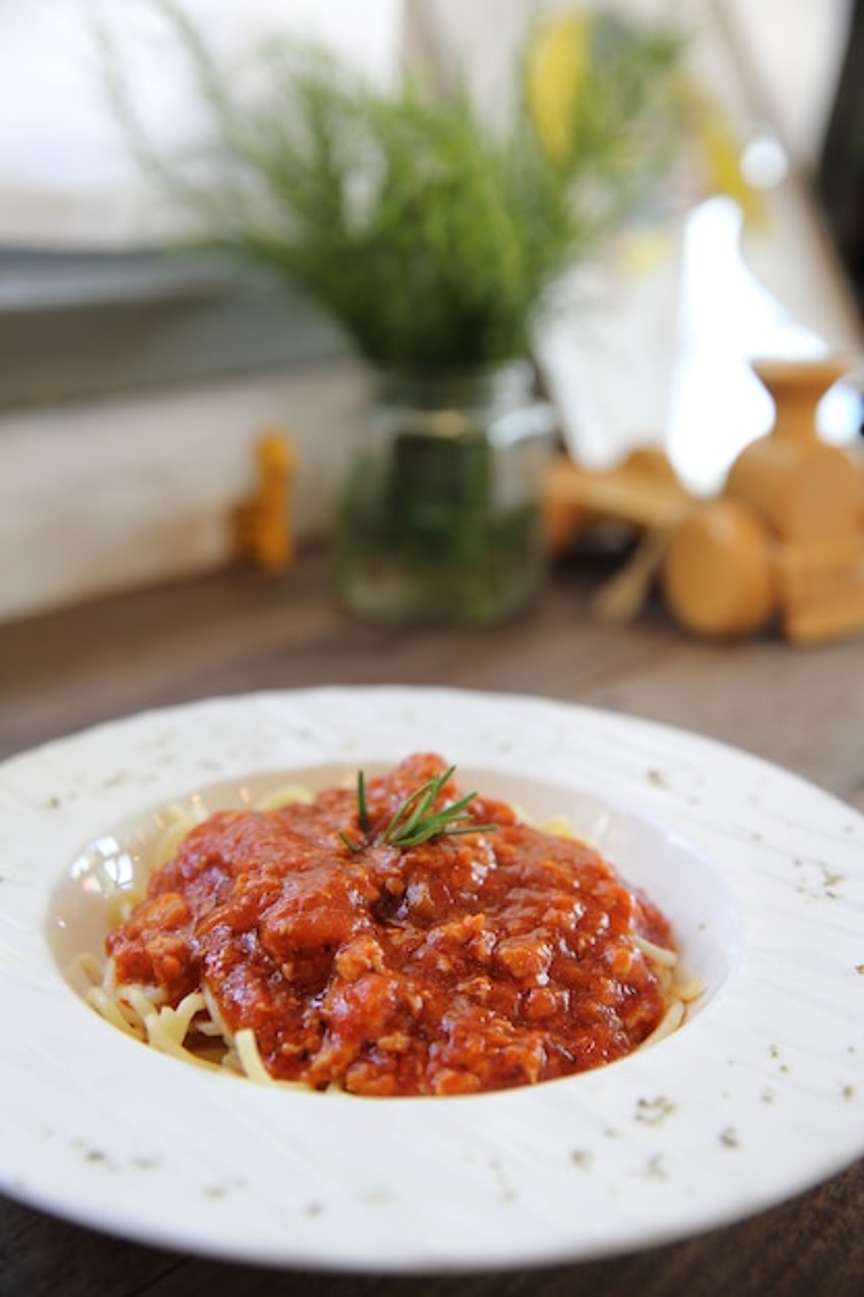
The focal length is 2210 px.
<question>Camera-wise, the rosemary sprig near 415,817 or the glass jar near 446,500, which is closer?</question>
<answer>the rosemary sprig</answer>
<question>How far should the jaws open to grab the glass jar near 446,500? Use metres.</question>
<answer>0.086 metres</answer>
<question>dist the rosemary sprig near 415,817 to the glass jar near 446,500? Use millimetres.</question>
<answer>337 millimetres</answer>
